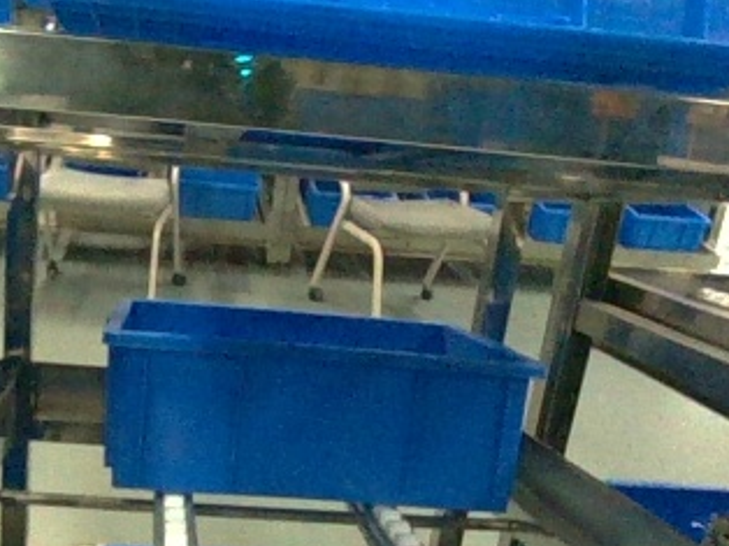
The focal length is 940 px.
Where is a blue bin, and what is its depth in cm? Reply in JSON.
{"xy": [249, 400], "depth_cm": 99.3}
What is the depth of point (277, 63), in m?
0.447
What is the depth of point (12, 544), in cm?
134.9
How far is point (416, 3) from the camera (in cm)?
44.9
